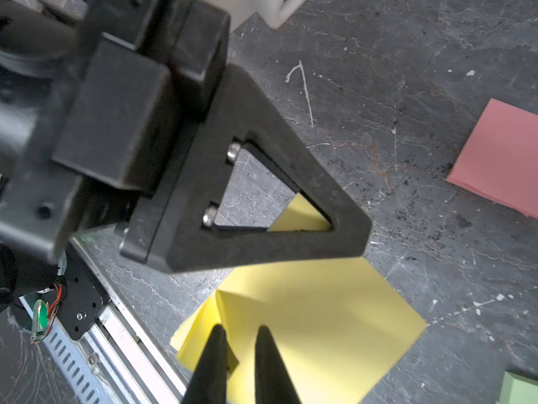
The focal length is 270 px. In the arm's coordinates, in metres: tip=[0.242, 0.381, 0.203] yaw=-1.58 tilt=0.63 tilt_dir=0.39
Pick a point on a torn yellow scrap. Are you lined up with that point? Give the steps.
Torn yellow scrap: pixel (344, 325)
Spot straight below the gripper: (295, 258)
Gap right in the picture ≈ 0.035 m
Gap up in the picture ≈ -0.002 m
Picture right, in the arm's axes = (cos(yaw), sin(yaw)) = (cos(-1.58), sin(-1.58)) = (-0.009, -1.000)
Picture up, in the arm's axes = (-sin(yaw), cos(yaw)) = (1.000, -0.009)
Move = gap right · picture right + gap up · picture up = 0.035 · (-0.009, -1.000) + (-0.002) · (1.000, -0.009) = (-0.002, -0.035) m
Goal = tip + move = (0.242, 0.381) + (-0.002, -0.035) = (0.240, 0.346) m
Length of the move = √((-0.002)² + (-0.035)²) = 0.035 m
Lined up (within 0.02 m)? 0.035 ≥ 0.02, so no
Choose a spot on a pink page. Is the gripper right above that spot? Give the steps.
Pink page: pixel (523, 154)
Spot straight below the gripper: (295, 258)
Gap right in the picture ≈ 0.193 m
Gap up in the picture ≈ 0.089 m
Picture right, in the arm's axes = (cos(yaw), sin(yaw)) = (cos(-1.58), sin(-1.58)) = (-0.009, -1.000)
Picture up, in the arm's axes = (-sin(yaw), cos(yaw)) = (1.000, -0.009)
Move = gap right · picture right + gap up · picture up = 0.193 · (-0.009, -1.000) + 0.089 · (1.000, -0.009) = (0.087, -0.194) m
Goal = tip + move = (0.242, 0.381) + (0.087, -0.194) = (0.329, 0.187) m
Length of the move = √(0.087² + (-0.194)²) = 0.213 m
Lined up (within 0.02 m)? 0.213 ≥ 0.02, so no
